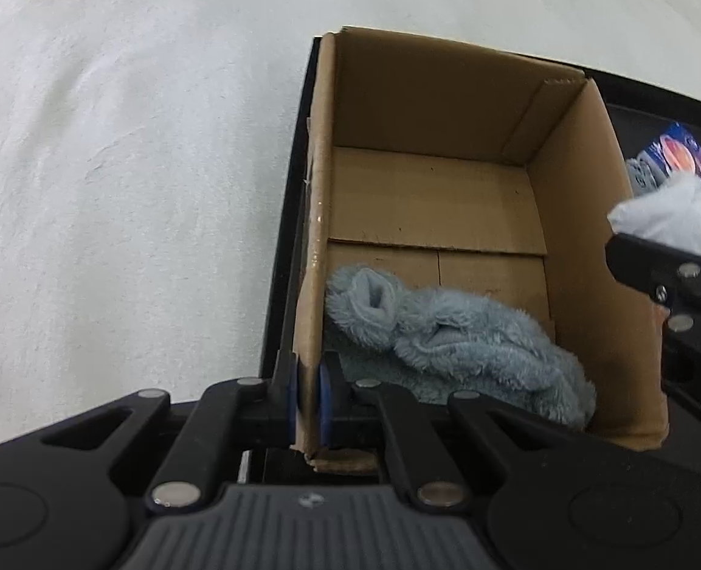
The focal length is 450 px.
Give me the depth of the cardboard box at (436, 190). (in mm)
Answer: Looks like 270 mm.
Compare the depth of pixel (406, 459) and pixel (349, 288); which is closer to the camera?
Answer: The nearer one is pixel (406, 459).
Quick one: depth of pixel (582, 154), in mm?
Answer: Around 210 mm.
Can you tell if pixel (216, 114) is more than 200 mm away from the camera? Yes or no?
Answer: yes
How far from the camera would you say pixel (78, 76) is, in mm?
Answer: Depth: 334 mm.
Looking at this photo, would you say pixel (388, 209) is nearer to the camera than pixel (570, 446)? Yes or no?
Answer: no
